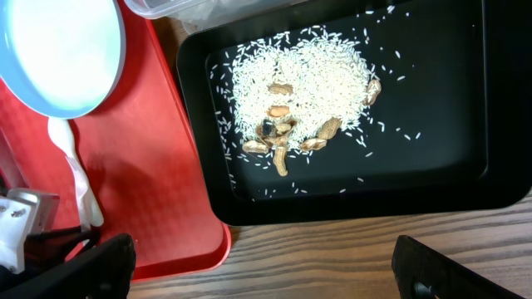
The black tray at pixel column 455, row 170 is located 23 cm from the end effector's fingertips.
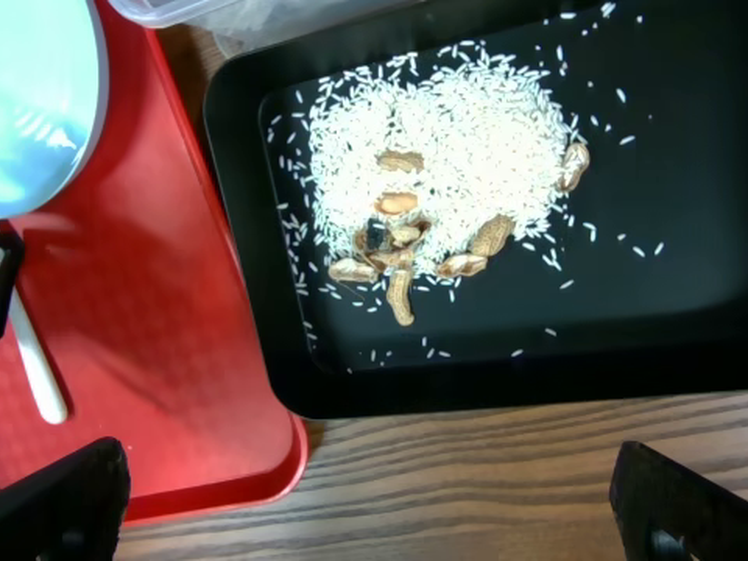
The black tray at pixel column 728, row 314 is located 23 cm from the end effector's fingertips.
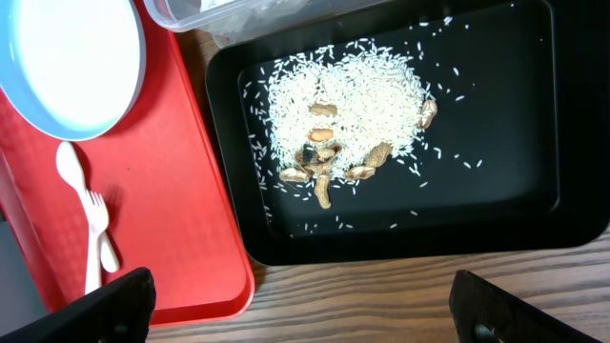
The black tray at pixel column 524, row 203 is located 24 cm from the end effector's fingertips.
